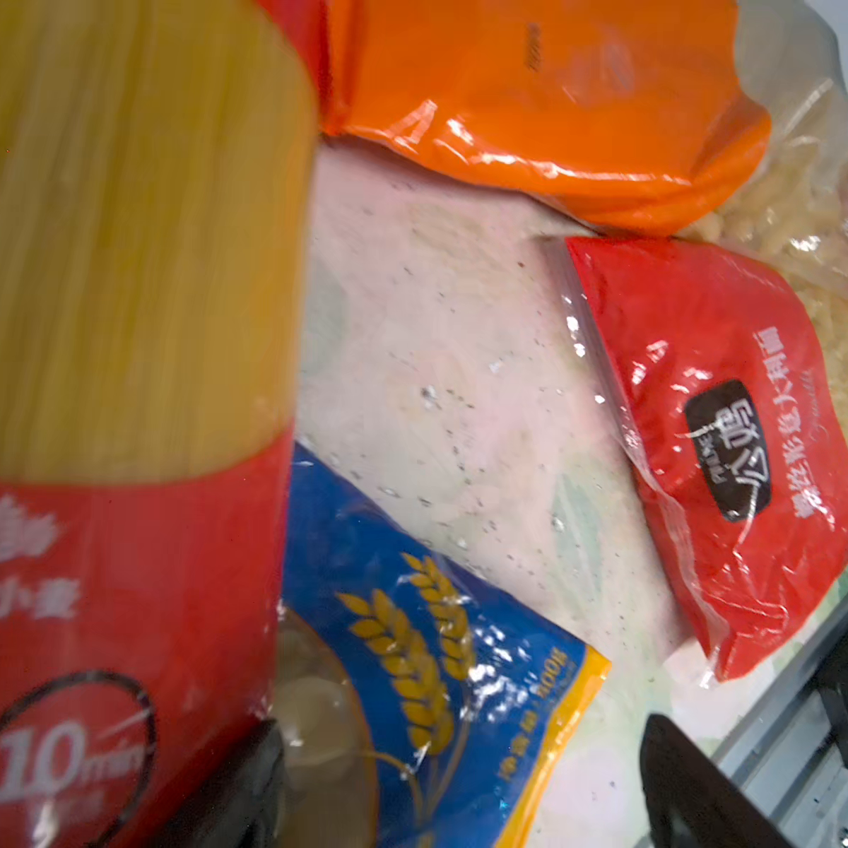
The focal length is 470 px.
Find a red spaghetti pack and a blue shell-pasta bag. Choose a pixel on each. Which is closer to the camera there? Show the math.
Red spaghetti pack: at (704, 343), depth ~ 18.7 cm
Blue shell-pasta bag: at (436, 690), depth ~ 11.3 cm
Compare the depths: 11.3 < 18.7
Closer to the camera: blue shell-pasta bag
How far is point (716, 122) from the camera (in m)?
0.17
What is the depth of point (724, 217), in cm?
19.8
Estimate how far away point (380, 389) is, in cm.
16.1
